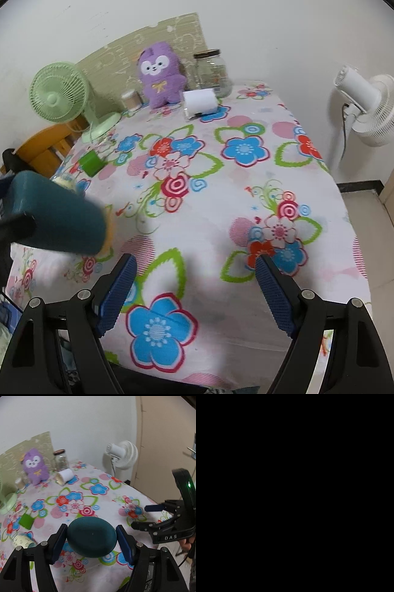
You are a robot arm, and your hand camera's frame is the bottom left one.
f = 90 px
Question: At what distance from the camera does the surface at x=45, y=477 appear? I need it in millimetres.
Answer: 489mm

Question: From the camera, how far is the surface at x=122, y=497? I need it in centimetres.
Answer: 36.6cm

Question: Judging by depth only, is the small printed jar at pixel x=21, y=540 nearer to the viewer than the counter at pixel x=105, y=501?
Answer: yep

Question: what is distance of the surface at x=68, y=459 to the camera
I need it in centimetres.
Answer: 64.9cm

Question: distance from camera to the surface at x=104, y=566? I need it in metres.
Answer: 0.187m

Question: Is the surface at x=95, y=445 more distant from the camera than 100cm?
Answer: nope

